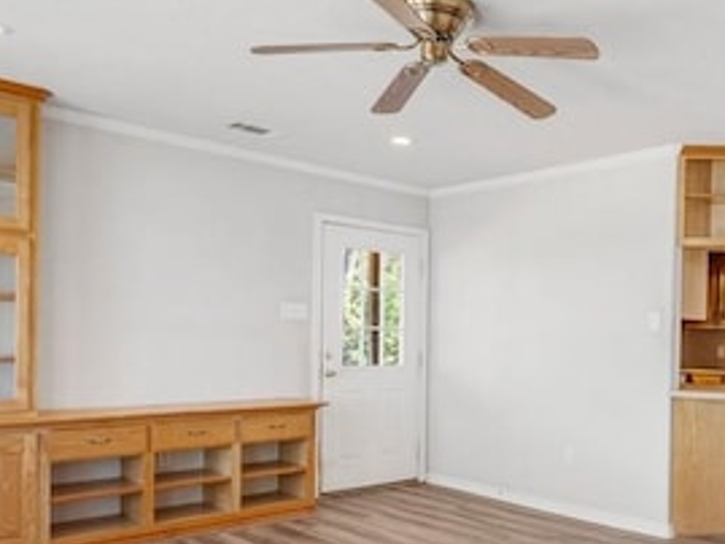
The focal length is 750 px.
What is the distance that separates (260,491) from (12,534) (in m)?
1.67

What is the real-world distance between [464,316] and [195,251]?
2.16 metres

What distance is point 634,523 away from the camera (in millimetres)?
4753

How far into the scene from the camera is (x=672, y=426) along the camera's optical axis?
467 centimetres

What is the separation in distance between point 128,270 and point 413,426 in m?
2.62

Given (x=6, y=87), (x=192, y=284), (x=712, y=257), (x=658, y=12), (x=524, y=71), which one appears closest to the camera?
(x=658, y=12)

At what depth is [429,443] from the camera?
21.5 ft

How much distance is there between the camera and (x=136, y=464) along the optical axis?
5038 mm

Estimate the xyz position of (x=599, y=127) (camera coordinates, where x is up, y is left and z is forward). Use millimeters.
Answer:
(886, -1470, 4522)

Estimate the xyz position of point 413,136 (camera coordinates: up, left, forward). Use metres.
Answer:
(0.86, -0.37, 5.03)

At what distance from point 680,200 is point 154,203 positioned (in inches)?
139

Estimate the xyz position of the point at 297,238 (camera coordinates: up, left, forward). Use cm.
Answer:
(23, 44, 610)

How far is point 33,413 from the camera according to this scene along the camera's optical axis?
4641 millimetres

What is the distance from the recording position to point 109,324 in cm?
532

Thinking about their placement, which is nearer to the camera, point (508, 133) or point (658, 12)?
point (658, 12)

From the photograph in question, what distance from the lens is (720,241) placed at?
4.73 m

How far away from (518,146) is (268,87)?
5.61 ft

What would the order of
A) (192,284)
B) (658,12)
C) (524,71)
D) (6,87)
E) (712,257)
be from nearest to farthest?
(658,12) → (524,71) → (6,87) → (192,284) → (712,257)

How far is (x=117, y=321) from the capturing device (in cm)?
536

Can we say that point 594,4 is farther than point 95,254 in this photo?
No

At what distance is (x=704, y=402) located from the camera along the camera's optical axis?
4586 mm

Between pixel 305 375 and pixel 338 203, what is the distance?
1.41m
